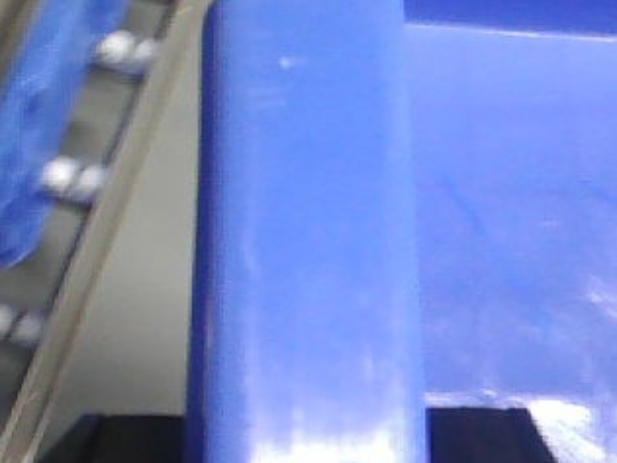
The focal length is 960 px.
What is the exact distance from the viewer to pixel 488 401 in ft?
0.912

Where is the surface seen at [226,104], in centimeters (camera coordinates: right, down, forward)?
(-0.8, -1.3, 9.5)

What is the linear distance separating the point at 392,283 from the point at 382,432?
0.013m

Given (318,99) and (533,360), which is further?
(533,360)

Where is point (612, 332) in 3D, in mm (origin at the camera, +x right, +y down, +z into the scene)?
(90, 30, 291)

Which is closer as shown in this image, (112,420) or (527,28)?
(112,420)

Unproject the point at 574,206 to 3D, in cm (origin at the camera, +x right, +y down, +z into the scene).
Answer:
(8.3, -0.8, 30.3)

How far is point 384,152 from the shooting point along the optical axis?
0.094 meters

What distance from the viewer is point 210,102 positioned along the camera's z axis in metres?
0.098

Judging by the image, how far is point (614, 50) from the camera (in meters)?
0.324

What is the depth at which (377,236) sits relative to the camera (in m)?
0.092

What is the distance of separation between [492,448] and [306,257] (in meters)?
0.026

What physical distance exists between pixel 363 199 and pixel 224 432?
0.083 feet

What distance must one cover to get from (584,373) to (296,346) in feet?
0.718

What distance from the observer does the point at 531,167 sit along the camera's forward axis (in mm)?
306

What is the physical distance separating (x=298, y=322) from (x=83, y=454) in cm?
2.9

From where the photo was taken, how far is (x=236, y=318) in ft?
0.282

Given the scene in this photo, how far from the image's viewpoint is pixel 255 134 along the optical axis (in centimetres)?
9.4

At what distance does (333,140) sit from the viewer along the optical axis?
0.094 metres

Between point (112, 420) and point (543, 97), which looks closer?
point (112, 420)
